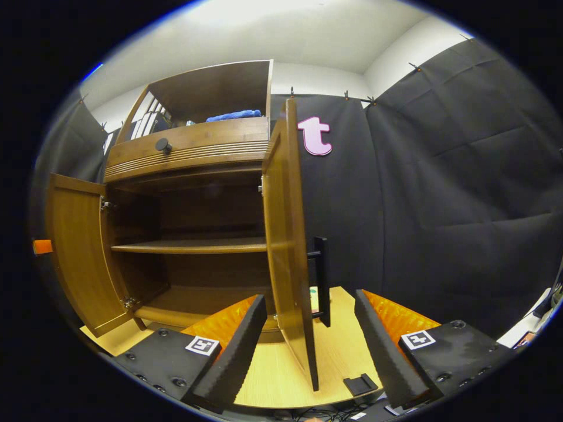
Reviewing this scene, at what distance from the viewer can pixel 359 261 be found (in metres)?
0.992

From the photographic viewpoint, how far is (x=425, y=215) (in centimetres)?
69.2

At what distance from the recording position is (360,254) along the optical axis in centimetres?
99.7

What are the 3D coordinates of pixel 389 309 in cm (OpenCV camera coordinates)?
(6.8, 7.3, 9.0)

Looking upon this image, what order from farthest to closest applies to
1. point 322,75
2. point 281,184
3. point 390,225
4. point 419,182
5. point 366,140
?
point 322,75 → point 366,140 → point 390,225 → point 419,182 → point 281,184

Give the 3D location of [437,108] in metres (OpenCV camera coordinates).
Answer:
(0.729, -0.585, 0.531)

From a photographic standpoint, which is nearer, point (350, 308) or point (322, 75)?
point (350, 308)

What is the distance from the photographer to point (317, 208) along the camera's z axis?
103.3 cm

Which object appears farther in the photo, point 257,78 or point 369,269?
point 369,269

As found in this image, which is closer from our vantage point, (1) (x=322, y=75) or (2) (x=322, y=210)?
(2) (x=322, y=210)

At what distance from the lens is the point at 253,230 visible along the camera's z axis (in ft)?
2.579

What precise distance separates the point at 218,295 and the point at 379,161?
1.256 meters

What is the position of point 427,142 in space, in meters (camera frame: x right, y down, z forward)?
(0.700, -0.396, 0.656)

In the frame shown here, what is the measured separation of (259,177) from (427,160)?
0.786m

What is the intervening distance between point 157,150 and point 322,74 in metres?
2.425

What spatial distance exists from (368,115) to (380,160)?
0.460 metres

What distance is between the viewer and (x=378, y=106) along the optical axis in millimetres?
1018

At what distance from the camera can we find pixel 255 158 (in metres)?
0.432

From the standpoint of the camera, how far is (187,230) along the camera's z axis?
0.792 meters

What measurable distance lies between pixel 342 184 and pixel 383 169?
30.6 centimetres

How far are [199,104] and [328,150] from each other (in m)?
0.805

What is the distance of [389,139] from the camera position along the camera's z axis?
949 millimetres

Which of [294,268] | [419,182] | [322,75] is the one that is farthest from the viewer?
[322,75]
